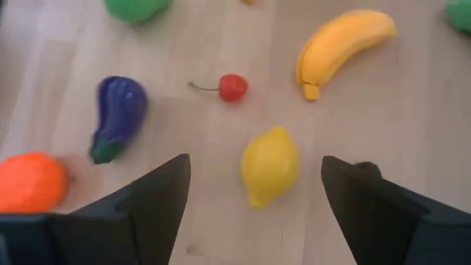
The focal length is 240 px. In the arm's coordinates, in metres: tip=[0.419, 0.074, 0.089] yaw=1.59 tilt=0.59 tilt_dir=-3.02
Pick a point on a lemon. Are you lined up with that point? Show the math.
Lemon: at (270, 165)
Going straight down, the gripper lands at: (255, 177)
Error right in the image ~ 0.011 m
Error up in the image ~ 0.008 m
Image right, in the arm's axes = (cos(yaw), sin(yaw)) = (cos(1.59), sin(1.59)) = (-0.019, 1.000)
Image up, in the arm's axes = (-sin(yaw), cos(yaw)) = (-1.000, -0.019)
Move = error right * image right + error up * image up = 0.011 * (-0.019, 1.000) + 0.008 * (-1.000, -0.019) = (-0.008, 0.011) m
New position = tip + move = (0.419, 0.074) + (-0.008, 0.011) = (0.411, 0.085) m
Distance to move = sqrt((-0.008)**2 + 0.011**2) = 0.014 m
Lined up (within 0.02 m)? 0.014 < 0.02, so yes
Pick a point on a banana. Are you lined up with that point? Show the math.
Banana: at (340, 45)
Going straight down, the gripper lands at: (255, 177)
Error right in the image ~ 0.070 m
Error up in the image ~ 0.104 m
Image right, in the arm's axes = (cos(yaw), sin(yaw)) = (cos(1.59), sin(1.59)) = (-0.019, 1.000)
Image up, in the arm's axes = (-sin(yaw), cos(yaw)) = (-1.000, -0.019)
Move = error right * image right + error up * image up = 0.070 * (-0.019, 1.000) + 0.104 * (-1.000, -0.019) = (-0.105, 0.068) m
New position = tip + move = (0.419, 0.074) + (-0.105, 0.068) = (0.314, 0.142) m
Distance to move = sqrt((-0.105)**2 + 0.068**2) = 0.125 m
Lined up (within 0.02 m)? 0.125 >= 0.02, so no
